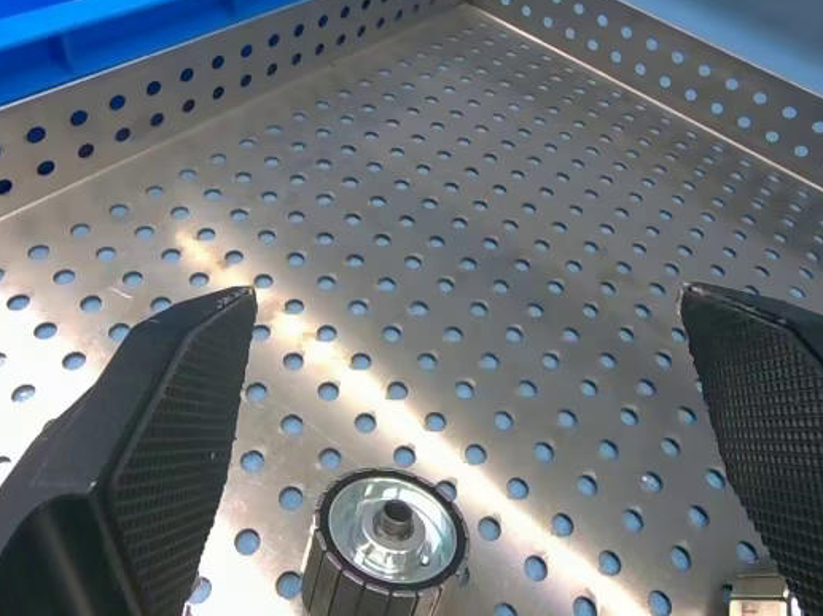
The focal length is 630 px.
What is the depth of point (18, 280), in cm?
21.3
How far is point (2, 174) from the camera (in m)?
0.223
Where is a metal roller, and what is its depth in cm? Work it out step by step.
Position in the image: (389, 545)
Endpoints: (309, 542), (468, 542)
Apparent size = 468 − 309 = 159 px
Actual size ≈ 3.7 cm
Depth = focal length × actual size ÷ apparent size = 630 × 3.7 ÷ 159 = 14.7 cm
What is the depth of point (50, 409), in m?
0.185
